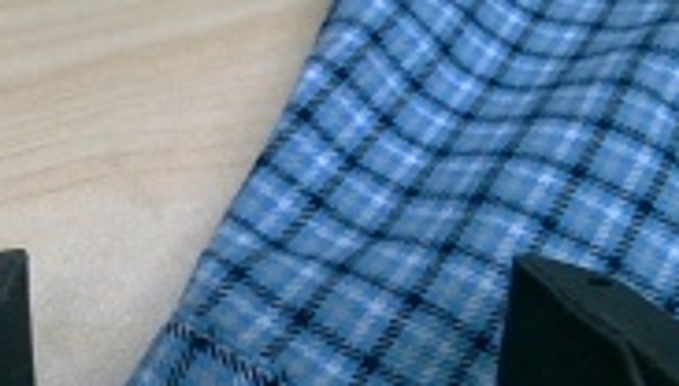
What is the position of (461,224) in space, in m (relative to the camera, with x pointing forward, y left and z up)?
(0.123, -0.017, -0.005)

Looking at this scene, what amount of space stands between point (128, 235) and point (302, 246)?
28 mm

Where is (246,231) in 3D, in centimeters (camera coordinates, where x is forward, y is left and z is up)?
(12.2, 1.4, -0.6)

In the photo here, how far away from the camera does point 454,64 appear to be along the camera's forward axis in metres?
0.152

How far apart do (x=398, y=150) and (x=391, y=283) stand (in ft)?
0.094

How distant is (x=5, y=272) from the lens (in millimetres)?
84

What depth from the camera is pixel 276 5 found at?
0.162 metres

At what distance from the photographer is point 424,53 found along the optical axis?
149 millimetres

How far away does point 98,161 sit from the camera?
133 mm

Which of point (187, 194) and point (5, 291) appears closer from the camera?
point (5, 291)

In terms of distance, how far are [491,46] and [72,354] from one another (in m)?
0.094

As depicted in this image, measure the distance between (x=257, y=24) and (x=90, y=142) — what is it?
1.67 inches

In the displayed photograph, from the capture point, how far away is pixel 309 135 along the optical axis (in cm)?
13.2

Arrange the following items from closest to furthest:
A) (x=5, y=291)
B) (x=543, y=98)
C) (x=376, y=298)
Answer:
(x=5, y=291)
(x=376, y=298)
(x=543, y=98)

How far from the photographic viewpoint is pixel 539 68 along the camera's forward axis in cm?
15.4

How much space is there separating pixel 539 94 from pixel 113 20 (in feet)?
0.257

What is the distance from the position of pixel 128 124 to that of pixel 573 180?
7.3 cm

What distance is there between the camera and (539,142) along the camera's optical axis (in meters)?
0.133

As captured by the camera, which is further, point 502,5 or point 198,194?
point 502,5

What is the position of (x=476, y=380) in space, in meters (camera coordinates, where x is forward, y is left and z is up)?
(0.113, -0.018, -0.026)

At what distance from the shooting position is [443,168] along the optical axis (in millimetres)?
134

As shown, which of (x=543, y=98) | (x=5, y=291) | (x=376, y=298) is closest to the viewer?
(x=5, y=291)
